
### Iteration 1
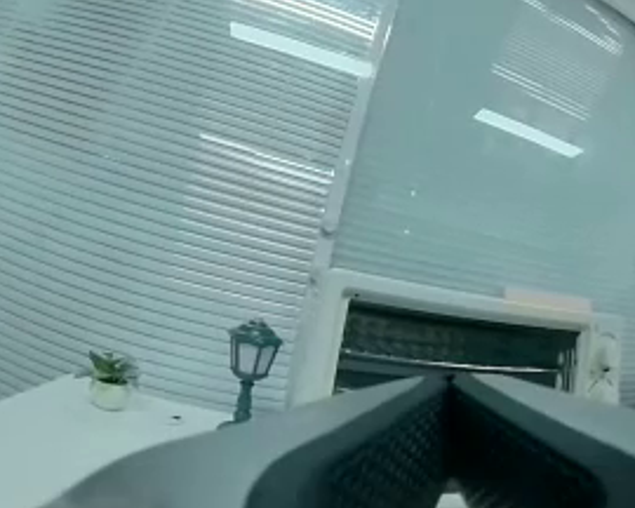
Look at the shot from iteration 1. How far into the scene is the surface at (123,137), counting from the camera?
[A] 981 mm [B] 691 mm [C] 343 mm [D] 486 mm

B


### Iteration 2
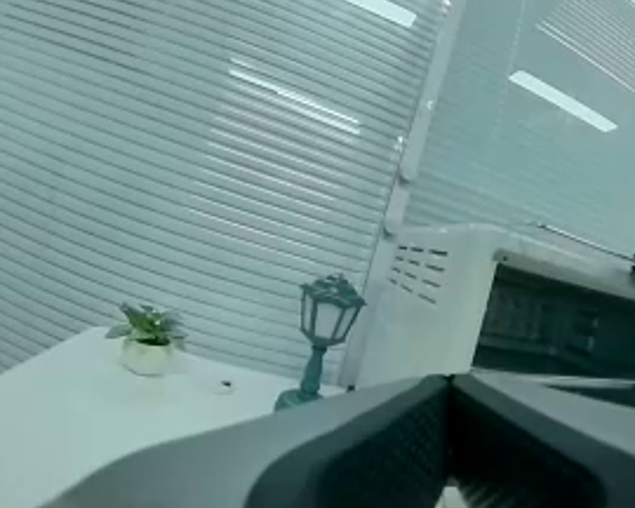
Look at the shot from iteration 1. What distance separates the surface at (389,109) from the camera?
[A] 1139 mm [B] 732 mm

B

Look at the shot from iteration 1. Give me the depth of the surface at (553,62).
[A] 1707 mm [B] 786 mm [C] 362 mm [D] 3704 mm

B

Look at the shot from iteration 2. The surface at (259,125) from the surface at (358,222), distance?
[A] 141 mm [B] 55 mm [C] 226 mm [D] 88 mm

C

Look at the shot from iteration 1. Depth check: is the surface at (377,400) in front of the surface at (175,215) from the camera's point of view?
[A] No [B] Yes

B

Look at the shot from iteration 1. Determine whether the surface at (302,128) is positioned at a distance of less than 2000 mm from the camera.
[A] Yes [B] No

A

